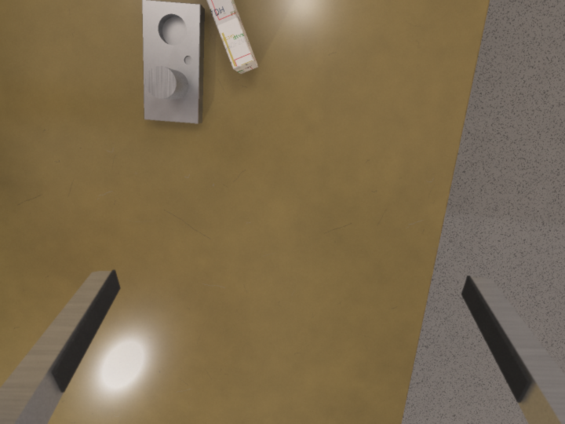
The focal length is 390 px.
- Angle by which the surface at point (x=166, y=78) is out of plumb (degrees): 90
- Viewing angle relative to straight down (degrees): 15
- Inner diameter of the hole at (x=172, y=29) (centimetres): 3
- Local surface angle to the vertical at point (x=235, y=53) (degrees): 90
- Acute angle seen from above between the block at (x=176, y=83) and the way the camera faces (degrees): 0
